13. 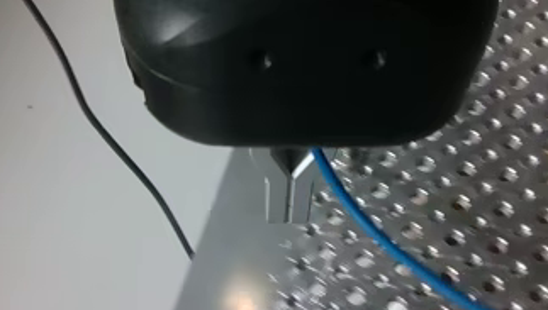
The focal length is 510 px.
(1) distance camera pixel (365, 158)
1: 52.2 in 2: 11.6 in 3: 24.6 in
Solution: 2
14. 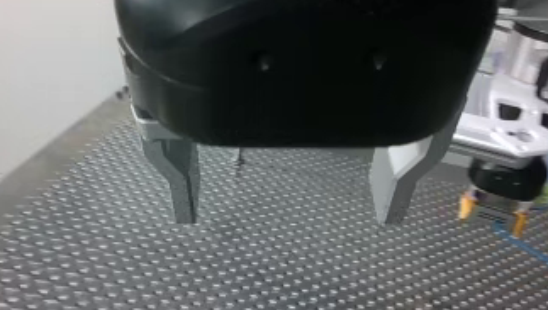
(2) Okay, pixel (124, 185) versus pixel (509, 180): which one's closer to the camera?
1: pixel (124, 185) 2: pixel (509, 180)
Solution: 2
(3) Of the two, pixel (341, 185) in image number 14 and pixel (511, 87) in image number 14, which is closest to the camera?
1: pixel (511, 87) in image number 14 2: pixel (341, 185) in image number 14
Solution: 1
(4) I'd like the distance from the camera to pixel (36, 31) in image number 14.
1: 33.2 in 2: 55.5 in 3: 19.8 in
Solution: 2
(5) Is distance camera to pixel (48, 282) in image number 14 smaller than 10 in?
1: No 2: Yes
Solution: 1
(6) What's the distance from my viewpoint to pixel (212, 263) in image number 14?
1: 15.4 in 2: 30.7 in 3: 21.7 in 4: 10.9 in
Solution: 3
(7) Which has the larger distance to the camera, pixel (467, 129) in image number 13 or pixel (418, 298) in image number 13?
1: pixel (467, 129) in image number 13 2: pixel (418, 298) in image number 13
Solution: 1
